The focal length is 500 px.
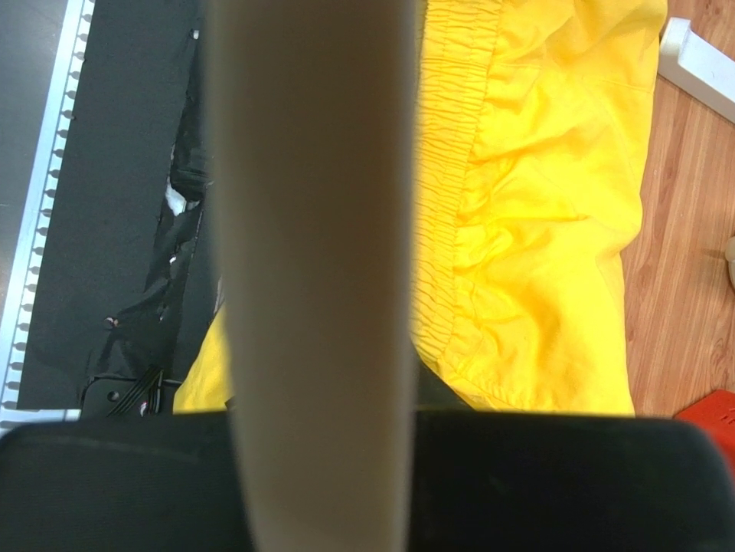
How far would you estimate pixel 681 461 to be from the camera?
3.2 cm

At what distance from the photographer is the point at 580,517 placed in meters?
0.030

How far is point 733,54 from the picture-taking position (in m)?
0.405

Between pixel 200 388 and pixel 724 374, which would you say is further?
pixel 724 374

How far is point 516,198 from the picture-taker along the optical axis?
31.9 centimetres

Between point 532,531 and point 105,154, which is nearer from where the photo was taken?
point 532,531

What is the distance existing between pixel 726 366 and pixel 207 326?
43.4 centimetres

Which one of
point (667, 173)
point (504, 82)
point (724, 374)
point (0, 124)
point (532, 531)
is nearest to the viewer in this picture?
point (532, 531)

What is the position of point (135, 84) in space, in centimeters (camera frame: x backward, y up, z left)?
(-27.9, 10.8, 13.1)

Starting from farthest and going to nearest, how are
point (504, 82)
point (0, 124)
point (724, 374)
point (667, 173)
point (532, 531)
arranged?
1. point (724, 374)
2. point (667, 173)
3. point (504, 82)
4. point (0, 124)
5. point (532, 531)

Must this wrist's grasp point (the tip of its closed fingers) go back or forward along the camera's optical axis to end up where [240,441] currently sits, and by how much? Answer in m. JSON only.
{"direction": "back", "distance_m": 0.115}

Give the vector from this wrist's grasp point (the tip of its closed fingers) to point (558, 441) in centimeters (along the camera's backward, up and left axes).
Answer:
(11.6, 0.5, -1.2)

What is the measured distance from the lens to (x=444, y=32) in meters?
0.282

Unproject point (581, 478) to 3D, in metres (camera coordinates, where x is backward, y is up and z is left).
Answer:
(-0.032, -0.013, -0.014)

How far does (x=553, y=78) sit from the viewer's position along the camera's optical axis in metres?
0.322

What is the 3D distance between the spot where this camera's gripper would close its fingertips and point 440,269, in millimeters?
148

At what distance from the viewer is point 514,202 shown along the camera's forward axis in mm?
319

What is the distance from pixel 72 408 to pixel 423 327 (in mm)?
205

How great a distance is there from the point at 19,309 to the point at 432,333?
0.228 meters

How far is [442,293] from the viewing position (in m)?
0.283

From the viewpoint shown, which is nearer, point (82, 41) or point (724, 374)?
point (82, 41)

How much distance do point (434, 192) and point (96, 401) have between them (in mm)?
232

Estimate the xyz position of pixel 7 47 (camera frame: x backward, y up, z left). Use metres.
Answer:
(-0.262, 0.121, 0.191)

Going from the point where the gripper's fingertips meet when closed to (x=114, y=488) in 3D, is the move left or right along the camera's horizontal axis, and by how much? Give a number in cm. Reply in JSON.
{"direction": "left", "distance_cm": 1.8}

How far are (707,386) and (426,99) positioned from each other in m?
0.355

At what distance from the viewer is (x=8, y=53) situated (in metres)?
0.262

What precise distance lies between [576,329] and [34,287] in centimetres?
30.3
